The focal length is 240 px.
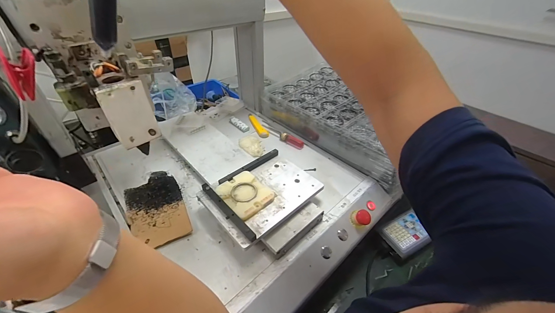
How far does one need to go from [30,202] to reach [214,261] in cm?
29.5

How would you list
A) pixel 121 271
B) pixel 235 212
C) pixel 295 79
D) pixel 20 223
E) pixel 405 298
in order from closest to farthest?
pixel 20 223
pixel 121 271
pixel 405 298
pixel 235 212
pixel 295 79

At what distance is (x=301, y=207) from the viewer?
436 mm

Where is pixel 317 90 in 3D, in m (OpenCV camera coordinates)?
(0.122, -0.204, 0.729)

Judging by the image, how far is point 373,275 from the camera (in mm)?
508

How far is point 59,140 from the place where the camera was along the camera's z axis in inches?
17.14

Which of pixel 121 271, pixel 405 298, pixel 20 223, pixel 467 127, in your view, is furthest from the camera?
pixel 405 298

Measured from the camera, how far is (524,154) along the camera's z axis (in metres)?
1.056

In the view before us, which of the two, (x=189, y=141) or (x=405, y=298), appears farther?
(x=189, y=141)

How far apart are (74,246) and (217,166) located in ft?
1.299

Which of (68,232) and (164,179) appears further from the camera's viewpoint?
(164,179)

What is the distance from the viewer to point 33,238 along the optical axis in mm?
111

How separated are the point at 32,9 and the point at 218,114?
0.474 m

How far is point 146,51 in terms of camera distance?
83.9 cm

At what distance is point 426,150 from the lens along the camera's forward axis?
0.703 feet

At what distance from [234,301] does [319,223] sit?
19.1cm

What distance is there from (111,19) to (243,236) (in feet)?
1.076

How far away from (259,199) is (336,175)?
0.209 metres

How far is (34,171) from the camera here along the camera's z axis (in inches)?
15.86

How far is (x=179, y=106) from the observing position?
90.8 centimetres

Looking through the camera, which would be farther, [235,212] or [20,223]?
[235,212]

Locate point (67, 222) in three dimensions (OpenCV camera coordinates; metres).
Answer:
(-0.114, 0.036, 0.128)

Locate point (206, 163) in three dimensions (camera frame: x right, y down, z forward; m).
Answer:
(-0.160, 0.016, 0.531)
